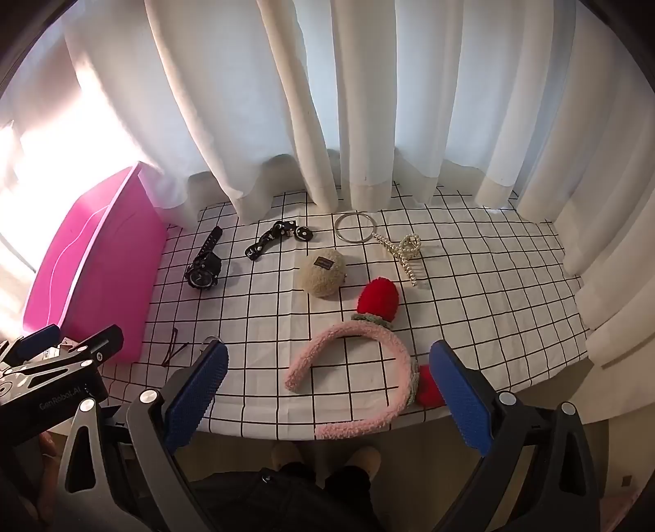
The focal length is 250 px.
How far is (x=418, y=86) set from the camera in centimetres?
28.1

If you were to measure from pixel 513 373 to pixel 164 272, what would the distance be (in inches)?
24.91

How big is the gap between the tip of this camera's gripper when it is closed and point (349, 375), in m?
0.204

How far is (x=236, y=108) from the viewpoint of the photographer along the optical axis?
33.2 cm

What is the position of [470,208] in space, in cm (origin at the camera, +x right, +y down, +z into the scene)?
(29.4, -14.8, 45.4)

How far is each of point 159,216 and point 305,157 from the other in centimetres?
34.2

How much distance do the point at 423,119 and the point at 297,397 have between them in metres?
0.451

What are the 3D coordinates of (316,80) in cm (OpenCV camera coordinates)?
(-2.0, -32.7, 32.0)

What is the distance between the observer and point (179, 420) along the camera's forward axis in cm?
6.4

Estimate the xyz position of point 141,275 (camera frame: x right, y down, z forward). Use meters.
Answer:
(-0.340, -0.007, 0.365)

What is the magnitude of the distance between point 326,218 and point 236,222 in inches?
7.17

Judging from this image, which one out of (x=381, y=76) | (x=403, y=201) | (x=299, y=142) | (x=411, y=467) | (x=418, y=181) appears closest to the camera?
(x=381, y=76)

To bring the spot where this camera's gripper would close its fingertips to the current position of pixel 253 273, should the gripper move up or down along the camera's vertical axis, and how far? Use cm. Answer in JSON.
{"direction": "up", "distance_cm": 4.5}

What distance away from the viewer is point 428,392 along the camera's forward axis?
0.857 feet

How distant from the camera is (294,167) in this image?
0.463 metres

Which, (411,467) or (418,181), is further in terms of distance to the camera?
(411,467)

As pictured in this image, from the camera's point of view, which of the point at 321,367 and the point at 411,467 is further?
the point at 411,467

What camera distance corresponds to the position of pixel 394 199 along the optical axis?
1.556 ft

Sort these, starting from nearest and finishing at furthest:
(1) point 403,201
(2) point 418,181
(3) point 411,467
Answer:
(2) point 418,181 → (1) point 403,201 → (3) point 411,467

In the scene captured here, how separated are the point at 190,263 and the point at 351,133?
363 mm

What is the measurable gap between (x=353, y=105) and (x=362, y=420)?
399 millimetres

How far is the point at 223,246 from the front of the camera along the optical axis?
44.3cm

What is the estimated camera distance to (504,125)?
0.303 m

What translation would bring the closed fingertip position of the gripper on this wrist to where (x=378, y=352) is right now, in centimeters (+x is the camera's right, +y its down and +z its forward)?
(6.5, 6.2, 19.7)

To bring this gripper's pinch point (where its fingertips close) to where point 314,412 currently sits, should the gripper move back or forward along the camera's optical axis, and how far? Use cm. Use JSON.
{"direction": "forward", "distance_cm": 15.7}

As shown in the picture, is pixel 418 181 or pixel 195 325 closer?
pixel 195 325

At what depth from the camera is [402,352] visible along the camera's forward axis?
293mm
